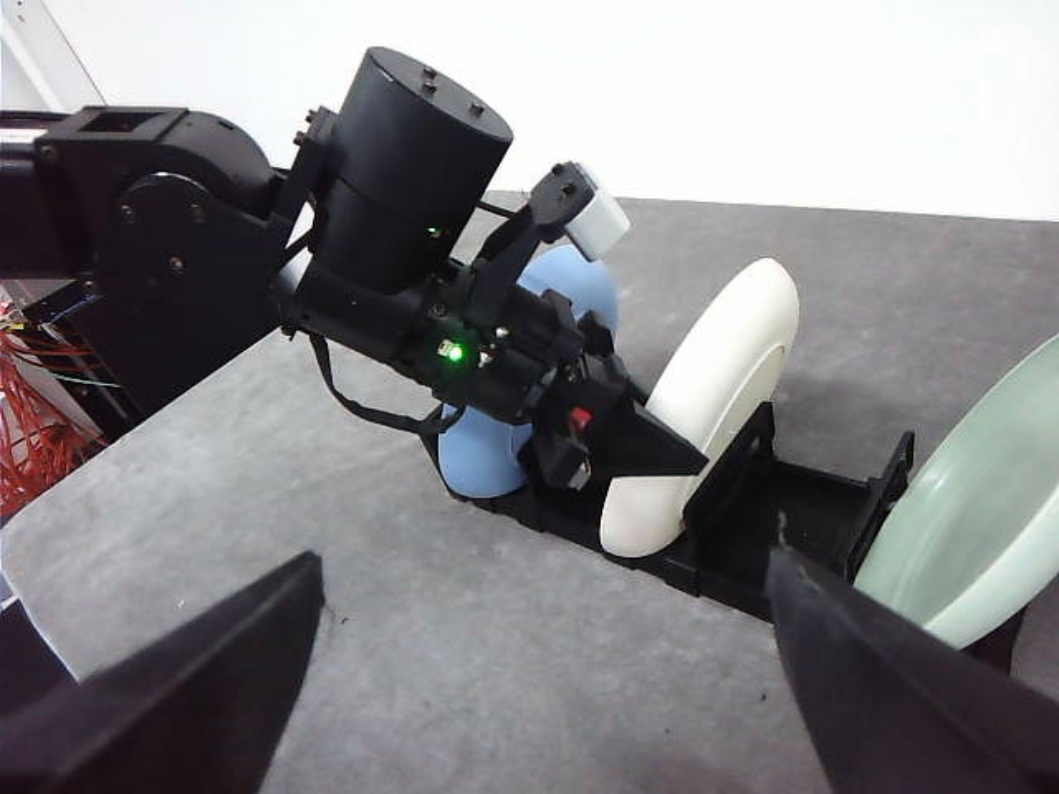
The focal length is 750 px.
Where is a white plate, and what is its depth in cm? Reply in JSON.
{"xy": [725, 368], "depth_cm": 37.0}
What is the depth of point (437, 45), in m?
1.004
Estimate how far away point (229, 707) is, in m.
0.093
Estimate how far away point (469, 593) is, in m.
0.532
